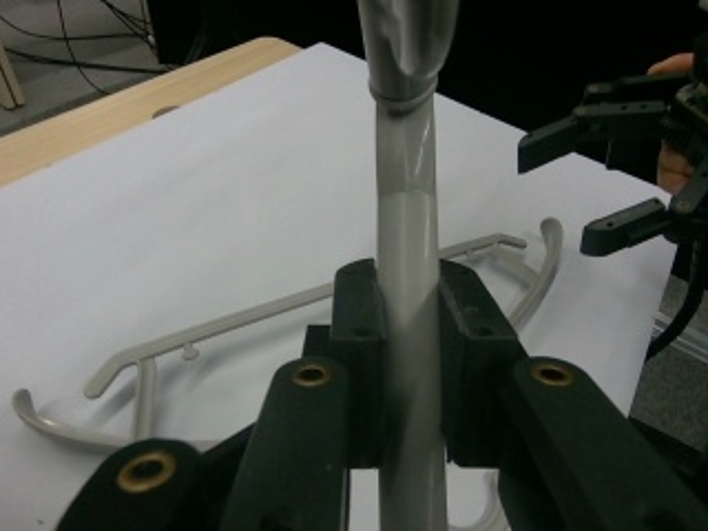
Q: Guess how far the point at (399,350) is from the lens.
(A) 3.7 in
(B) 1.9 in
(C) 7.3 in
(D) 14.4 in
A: (A) 3.7 in
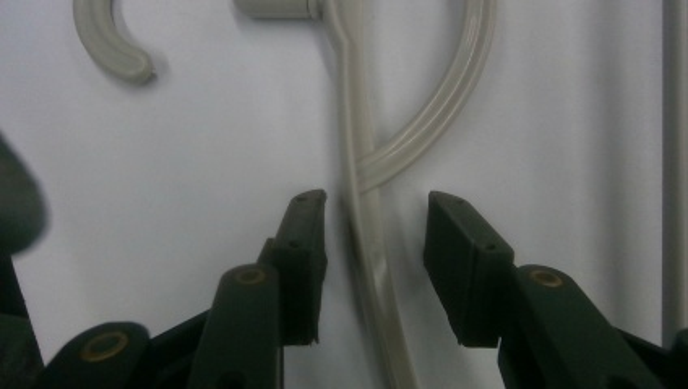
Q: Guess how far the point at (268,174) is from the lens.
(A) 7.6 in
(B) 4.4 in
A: (B) 4.4 in
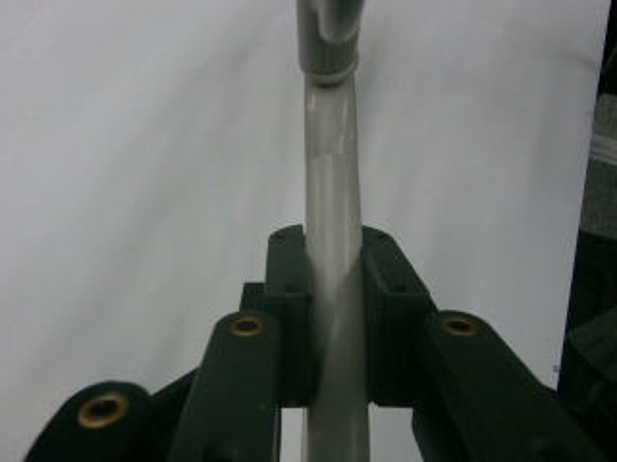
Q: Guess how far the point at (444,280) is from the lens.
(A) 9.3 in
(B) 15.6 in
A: (A) 9.3 in
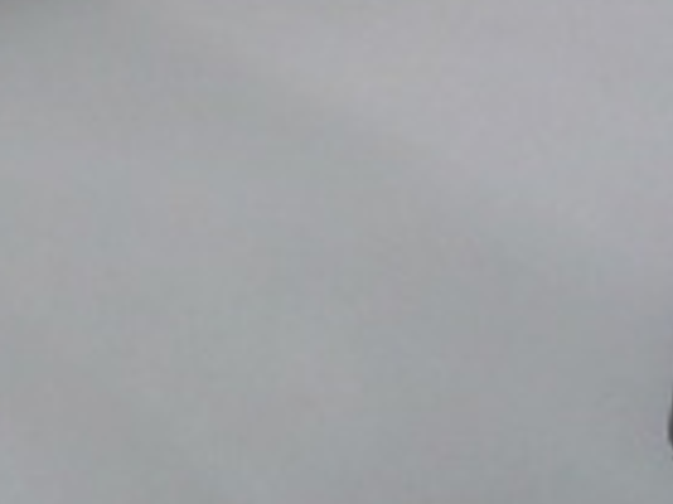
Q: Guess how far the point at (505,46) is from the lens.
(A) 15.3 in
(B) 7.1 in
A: (A) 15.3 in
